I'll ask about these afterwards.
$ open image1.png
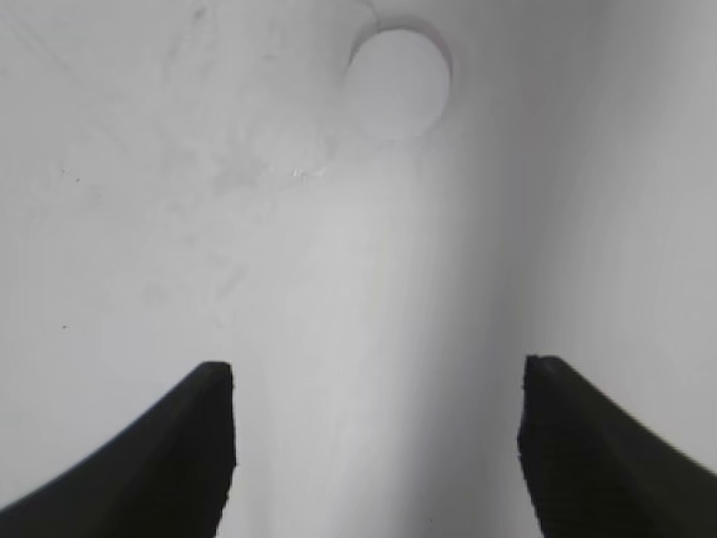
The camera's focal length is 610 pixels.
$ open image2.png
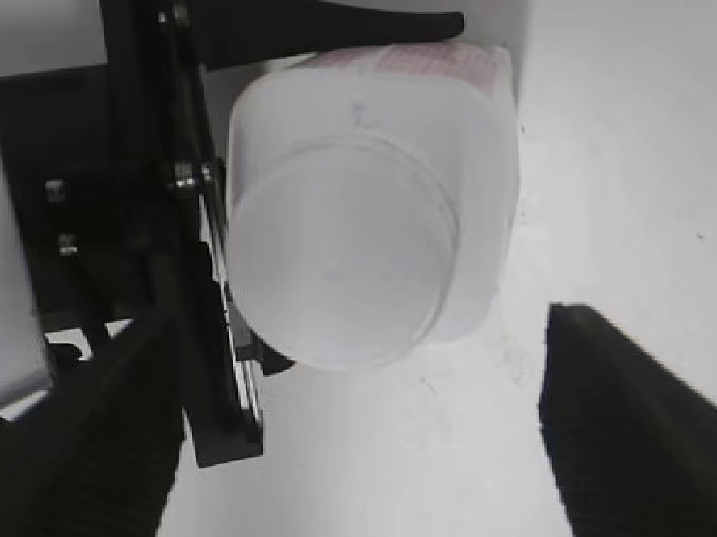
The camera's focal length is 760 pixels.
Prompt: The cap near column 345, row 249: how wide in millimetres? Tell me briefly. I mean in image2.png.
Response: Best guess: 38 mm.

